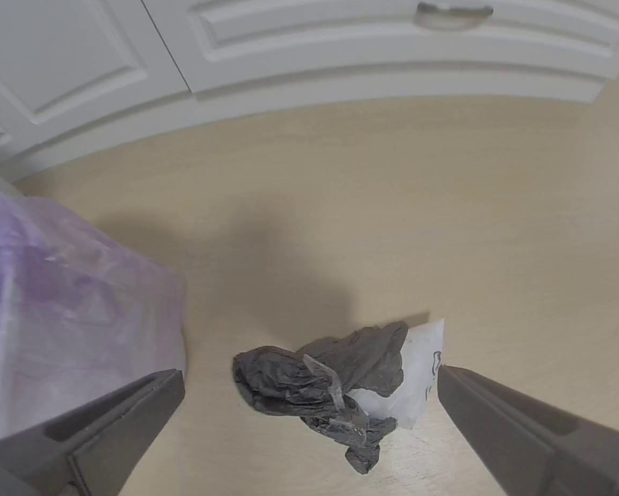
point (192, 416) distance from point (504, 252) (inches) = 17
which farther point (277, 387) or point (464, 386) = point (277, 387)
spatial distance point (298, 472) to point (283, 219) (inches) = 12
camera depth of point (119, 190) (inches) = 17
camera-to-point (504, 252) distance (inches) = 12
